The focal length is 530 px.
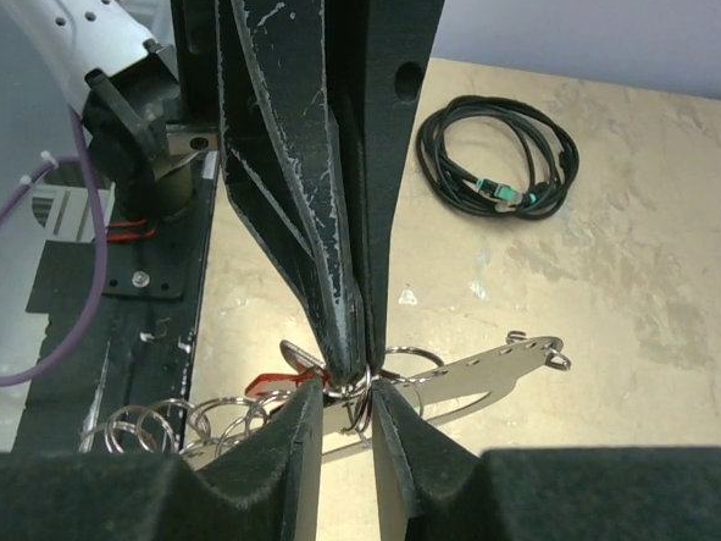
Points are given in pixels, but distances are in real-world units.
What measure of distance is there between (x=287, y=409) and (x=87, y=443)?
33.1 centimetres

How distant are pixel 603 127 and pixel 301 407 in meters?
0.661

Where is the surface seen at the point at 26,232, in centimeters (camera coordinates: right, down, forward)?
(-27.9, -3.2, 43.6)

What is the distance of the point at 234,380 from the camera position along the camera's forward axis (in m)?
0.415

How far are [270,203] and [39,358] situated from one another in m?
0.319

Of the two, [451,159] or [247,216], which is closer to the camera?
[247,216]

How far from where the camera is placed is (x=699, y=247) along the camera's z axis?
0.584 metres

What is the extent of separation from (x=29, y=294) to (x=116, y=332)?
7.5cm

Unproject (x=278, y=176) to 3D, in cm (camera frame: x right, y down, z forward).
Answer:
(-2.4, -2.7, 15.3)

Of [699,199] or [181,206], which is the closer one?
[181,206]

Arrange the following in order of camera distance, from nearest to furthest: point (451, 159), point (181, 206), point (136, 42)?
point (136, 42)
point (181, 206)
point (451, 159)

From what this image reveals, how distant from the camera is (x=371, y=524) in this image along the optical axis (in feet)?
1.251

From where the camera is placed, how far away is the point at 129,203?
0.434 metres

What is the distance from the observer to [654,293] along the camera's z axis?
53.8cm

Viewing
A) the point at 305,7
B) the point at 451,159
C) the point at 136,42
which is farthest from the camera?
the point at 451,159

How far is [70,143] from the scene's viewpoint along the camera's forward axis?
0.489 metres

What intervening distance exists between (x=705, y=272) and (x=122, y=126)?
57.8 centimetres

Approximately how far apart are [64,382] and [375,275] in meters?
0.338

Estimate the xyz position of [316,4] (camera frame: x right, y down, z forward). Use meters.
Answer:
(-0.010, -0.058, 0.115)

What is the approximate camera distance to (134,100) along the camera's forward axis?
1.142 ft

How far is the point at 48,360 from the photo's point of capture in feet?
1.143

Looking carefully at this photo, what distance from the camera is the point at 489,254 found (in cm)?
52.2

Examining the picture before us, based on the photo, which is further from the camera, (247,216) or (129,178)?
(129,178)
